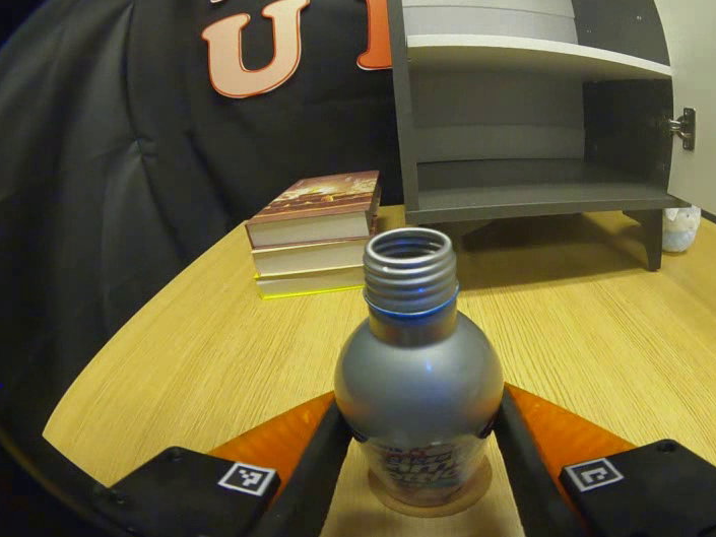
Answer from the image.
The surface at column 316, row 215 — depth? 41.9 centimetres
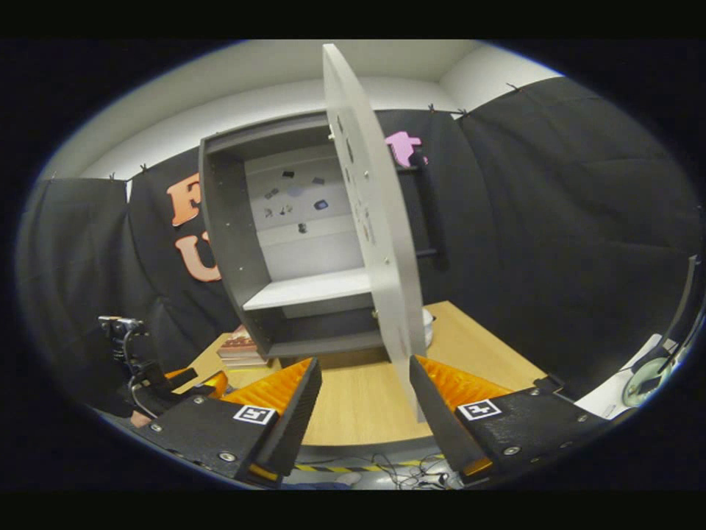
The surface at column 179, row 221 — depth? 105.4 centimetres
